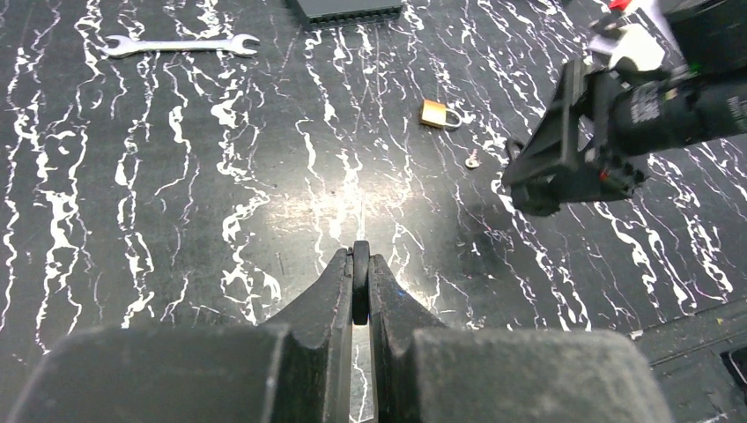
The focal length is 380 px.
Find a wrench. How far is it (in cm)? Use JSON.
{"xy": [128, 48], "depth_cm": 45.8}
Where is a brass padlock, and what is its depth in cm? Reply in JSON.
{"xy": [434, 114], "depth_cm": 49.9}
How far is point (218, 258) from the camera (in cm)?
36.8
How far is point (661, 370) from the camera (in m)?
0.41
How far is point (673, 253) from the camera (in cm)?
48.9
